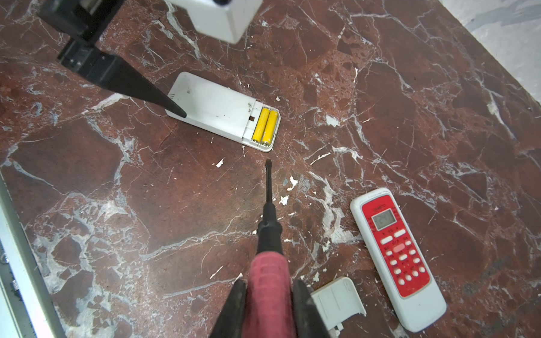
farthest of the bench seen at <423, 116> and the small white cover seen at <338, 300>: bench
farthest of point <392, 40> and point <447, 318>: point <392, 40>
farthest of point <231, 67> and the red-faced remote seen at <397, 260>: point <231, 67>
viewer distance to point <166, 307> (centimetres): 18
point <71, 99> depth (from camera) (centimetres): 22
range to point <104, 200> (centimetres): 20
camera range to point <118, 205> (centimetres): 20
